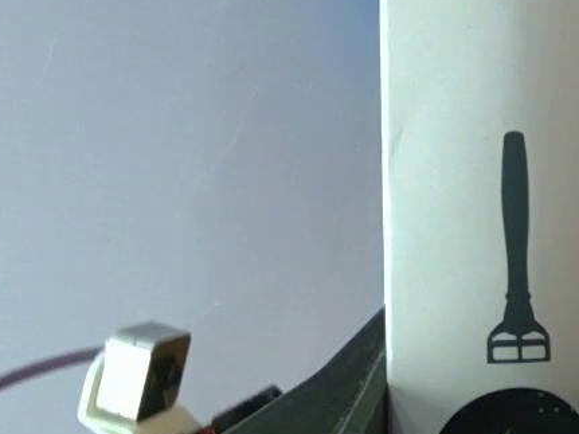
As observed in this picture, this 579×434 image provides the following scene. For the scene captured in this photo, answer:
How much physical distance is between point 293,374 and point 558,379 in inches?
31.05

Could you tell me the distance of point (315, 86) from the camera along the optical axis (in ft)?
2.886

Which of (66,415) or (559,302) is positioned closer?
(559,302)

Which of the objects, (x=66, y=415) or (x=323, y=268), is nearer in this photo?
(x=66, y=415)

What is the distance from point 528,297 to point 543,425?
1.7cm

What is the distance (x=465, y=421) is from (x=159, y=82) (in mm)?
762

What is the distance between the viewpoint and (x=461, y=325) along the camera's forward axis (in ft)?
0.362

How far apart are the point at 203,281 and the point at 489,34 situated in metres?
0.763

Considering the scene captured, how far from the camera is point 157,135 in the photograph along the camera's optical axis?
847 millimetres

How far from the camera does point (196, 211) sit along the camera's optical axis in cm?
85.7

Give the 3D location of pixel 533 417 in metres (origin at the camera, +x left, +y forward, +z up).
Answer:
(-0.031, 0.109, -0.026)

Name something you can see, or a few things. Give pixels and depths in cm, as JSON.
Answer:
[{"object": "box", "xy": [495, 38], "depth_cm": 10.9}]

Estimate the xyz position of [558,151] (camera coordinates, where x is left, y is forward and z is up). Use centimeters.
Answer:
(-3.5, 10.8, 0.9)

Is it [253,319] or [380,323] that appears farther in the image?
[253,319]

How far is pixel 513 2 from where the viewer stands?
0.108 meters

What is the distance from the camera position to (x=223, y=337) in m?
0.868

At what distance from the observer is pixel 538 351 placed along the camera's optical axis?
0.356 feet

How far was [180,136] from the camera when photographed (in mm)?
852
